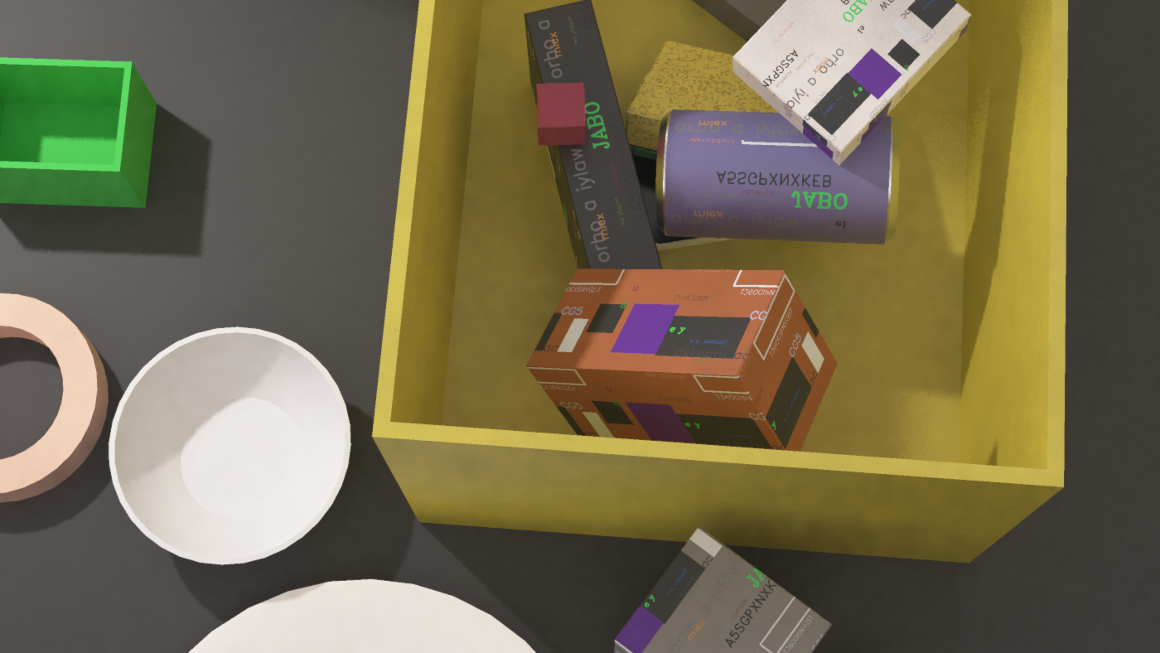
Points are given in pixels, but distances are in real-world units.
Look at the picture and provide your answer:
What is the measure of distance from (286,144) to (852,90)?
34.9cm

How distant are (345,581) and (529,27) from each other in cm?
31.1

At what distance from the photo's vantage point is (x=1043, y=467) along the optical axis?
82.6 centimetres

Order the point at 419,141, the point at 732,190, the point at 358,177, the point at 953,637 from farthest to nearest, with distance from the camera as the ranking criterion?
the point at 358,177 > the point at 953,637 > the point at 732,190 > the point at 419,141

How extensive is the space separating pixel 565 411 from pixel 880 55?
0.765 feet

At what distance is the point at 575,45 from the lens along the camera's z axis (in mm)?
1008

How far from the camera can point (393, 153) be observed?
1.096 metres

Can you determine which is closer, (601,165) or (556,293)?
(601,165)

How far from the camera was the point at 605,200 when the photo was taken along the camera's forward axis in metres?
0.985

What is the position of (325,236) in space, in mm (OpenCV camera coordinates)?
(-146, -51, 1083)

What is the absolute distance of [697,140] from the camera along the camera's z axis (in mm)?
960

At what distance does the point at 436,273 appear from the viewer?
0.969m

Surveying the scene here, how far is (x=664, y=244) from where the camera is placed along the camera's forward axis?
1.068m

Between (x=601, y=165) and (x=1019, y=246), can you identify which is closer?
(x=1019, y=246)

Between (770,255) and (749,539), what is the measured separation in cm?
16.7

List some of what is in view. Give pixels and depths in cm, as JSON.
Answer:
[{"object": "cube", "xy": [561, 113], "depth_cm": 97.1}, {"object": "bowl", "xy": [229, 445], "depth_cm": 104.7}]

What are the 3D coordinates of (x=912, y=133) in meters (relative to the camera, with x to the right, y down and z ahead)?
(0.192, -0.111, 1.092)

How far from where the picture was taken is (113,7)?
112.3cm
